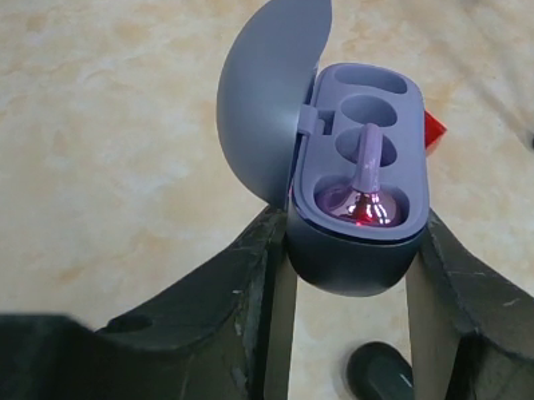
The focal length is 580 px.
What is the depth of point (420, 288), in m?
0.09
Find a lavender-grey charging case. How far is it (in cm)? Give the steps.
Position in the image: (295, 113)
Edge pixels: (253, 14), (409, 262)
Apparent span = sqrt((409 - 253)^2 + (262 - 14)^2) = 293 px
Physical span ≈ 6.0 cm
Distance = focal length * physical span / apparent span = 580 * 6.0 / 293 = 11.9 cm
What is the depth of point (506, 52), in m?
0.58
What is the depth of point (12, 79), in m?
0.43
